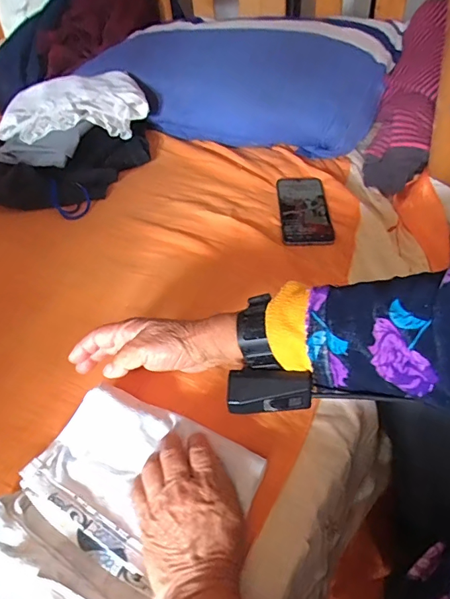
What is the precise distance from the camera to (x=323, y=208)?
685 millimetres

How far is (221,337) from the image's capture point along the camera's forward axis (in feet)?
1.25

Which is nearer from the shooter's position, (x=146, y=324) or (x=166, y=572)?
(x=166, y=572)

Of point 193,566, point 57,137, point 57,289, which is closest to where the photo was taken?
point 193,566

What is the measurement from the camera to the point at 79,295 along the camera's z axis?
0.58m

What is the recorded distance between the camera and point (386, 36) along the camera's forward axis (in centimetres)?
84.3

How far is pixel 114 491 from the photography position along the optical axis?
39.1 centimetres

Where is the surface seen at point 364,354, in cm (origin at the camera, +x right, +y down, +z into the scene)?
(10.5, 4.2, 32.3)

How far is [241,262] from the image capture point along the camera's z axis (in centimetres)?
60.7

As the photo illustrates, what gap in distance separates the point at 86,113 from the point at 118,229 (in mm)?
260

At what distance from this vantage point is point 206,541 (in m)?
0.33

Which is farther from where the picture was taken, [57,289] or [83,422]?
[57,289]

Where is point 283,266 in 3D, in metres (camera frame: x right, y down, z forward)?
(0.080, -0.045, 0.588)

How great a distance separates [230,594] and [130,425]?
0.554 feet

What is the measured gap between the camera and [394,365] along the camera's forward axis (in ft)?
1.03

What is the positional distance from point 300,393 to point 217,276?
277mm

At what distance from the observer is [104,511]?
378mm

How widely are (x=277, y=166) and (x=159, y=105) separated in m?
0.28

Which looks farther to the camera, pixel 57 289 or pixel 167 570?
pixel 57 289

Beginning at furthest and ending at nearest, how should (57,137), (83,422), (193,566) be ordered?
(57,137) → (83,422) → (193,566)

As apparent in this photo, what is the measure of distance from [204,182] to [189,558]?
0.60m

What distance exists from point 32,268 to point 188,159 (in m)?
0.37

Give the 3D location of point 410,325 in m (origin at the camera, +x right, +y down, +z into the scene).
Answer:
(0.130, 0.018, 0.300)
